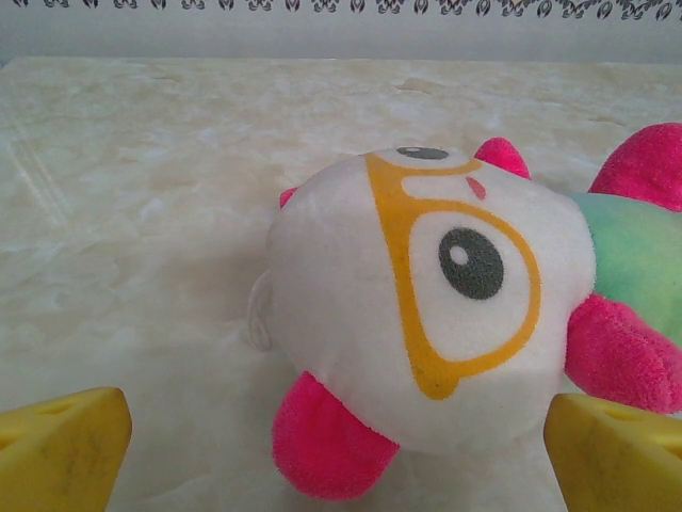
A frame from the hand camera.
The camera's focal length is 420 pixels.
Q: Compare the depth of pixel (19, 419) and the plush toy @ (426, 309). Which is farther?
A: Farther: the plush toy @ (426, 309)
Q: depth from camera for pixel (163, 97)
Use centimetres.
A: 33.7 centimeters or so.
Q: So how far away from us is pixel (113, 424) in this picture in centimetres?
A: Its depth is about 8.9 centimeters.
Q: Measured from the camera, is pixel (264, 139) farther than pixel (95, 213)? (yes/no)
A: yes
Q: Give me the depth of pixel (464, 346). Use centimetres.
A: 11.0 centimeters or so.
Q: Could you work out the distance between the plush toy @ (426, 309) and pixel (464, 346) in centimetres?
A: 1.4 centimeters or so.
